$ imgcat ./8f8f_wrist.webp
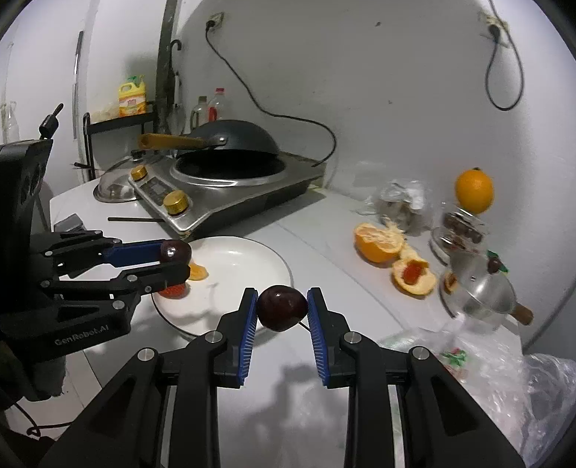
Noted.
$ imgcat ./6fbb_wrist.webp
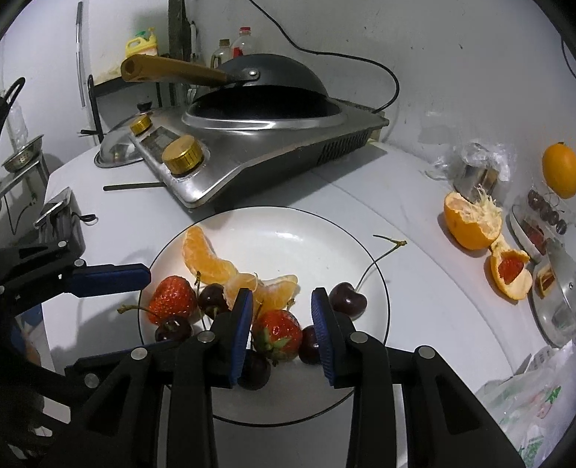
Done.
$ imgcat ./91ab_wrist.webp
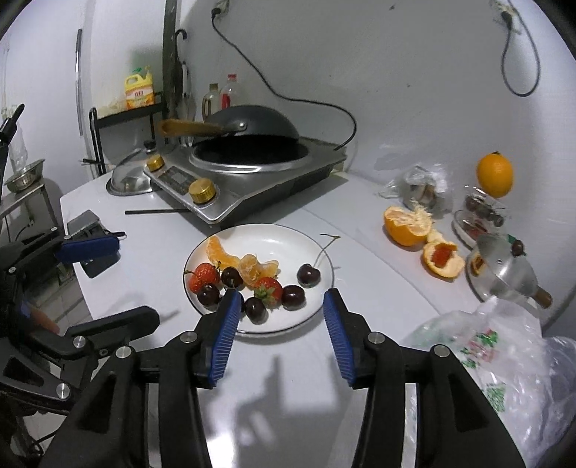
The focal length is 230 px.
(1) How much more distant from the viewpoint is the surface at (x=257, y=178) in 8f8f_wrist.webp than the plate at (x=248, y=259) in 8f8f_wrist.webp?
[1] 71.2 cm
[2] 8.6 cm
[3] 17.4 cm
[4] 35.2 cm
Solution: [2]
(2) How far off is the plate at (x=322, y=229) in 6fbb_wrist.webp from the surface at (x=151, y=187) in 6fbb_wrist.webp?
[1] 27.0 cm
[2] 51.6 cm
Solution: [1]
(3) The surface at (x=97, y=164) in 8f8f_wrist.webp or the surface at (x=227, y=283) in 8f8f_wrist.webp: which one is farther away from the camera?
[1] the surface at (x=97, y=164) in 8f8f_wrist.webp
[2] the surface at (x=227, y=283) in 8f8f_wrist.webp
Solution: [1]
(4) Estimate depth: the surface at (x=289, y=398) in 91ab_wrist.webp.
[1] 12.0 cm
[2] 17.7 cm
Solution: [2]
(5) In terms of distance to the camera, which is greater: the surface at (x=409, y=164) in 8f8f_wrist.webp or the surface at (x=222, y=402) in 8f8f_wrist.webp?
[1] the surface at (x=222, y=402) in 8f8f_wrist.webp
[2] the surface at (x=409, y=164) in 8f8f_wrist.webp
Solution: [2]
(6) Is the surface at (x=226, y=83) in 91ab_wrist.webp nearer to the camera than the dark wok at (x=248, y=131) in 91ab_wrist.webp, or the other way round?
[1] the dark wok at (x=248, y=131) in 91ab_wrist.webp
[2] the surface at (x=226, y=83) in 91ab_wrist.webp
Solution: [1]
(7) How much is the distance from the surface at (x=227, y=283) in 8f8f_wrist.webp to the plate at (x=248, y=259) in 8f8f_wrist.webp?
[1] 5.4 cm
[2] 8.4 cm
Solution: [1]
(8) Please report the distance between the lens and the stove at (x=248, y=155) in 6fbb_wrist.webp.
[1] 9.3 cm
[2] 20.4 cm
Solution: [2]
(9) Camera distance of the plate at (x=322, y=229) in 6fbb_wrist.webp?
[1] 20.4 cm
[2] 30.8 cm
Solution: [1]
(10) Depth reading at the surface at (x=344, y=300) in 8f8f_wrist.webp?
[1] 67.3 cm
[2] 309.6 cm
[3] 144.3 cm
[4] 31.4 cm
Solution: [4]
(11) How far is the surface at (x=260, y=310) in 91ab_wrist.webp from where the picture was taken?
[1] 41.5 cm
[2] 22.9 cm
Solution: [2]
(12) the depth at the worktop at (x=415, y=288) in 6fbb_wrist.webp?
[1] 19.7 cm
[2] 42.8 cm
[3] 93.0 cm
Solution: [1]
